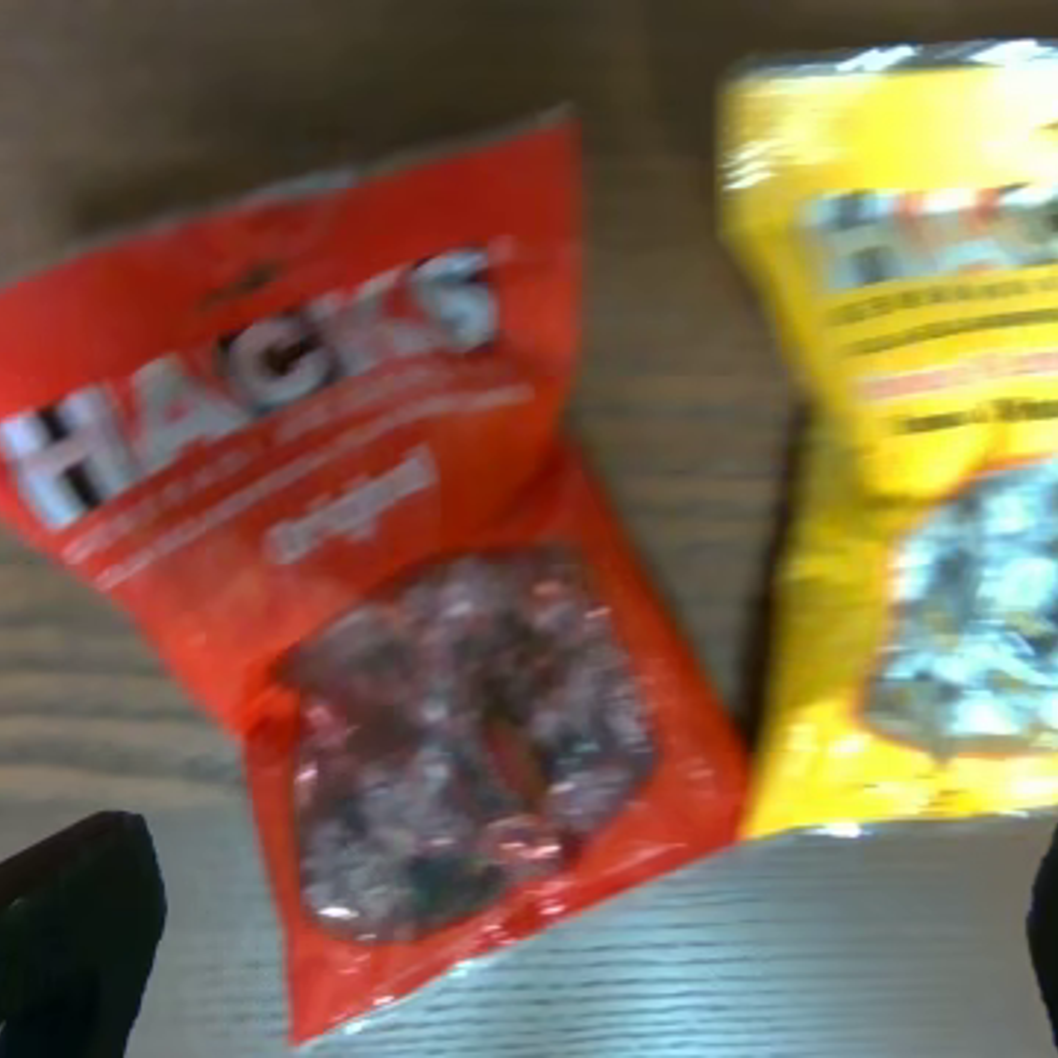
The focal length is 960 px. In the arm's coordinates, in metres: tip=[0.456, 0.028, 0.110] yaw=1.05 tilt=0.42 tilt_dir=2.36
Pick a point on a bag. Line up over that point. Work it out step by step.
Bag: pixel (245, 407)
Where the gripper would land: (529, 682)
Error right in the picture ~ -0.049 m
Error up in the picture ~ 0.051 m
Picture right, in the arm's axes = (cos(yaw), sin(yaw)) = (cos(1.05), sin(1.05)) = (0.498, 0.867)
Picture up, in the arm's axes = (-sin(yaw), cos(yaw)) = (-0.867, 0.498)
Move = error right * picture right + error up * picture up = -0.049 * (0.498, 0.867) + 0.051 * (-0.867, 0.498) = (-0.069, -0.017) m
Target = tip + move = (0.456, 0.028) + (-0.069, -0.017) = (0.387, 0.011) m
Length of the move = sqrt((-0.069)**2 + (-0.017)**2) = 0.071 m
Lined up before the move (within 0.02 m)? 0.071 >= 0.02, so no
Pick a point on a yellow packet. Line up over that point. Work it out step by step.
Yellow packet: pixel (1024, 204)
Where the gripper would land: (529, 682)
Error right in the picture ~ 0.089 m
Error up in the picture ~ 0.089 m
Picture right, in the arm's axes = (cos(yaw), sin(yaw)) = (cos(1.05), sin(1.05)) = (0.498, 0.867)
Picture up, in the arm's axes = (-sin(yaw), cos(yaw)) = (-0.867, 0.498)
Move = error right * picture right + error up * picture up = 0.089 * (0.498, 0.867) + 0.089 * (-0.867, 0.498) = (-0.033, 0.121) m
Target = tip + move = (0.456, 0.028) + (-0.033, 0.121) = (0.423, 0.149) m
Length of the move = sqrt((-0.033)**2 + 0.121**2) = 0.125 m
Lined up before the move (within 0.02 m)? 0.125 >= 0.02, so no
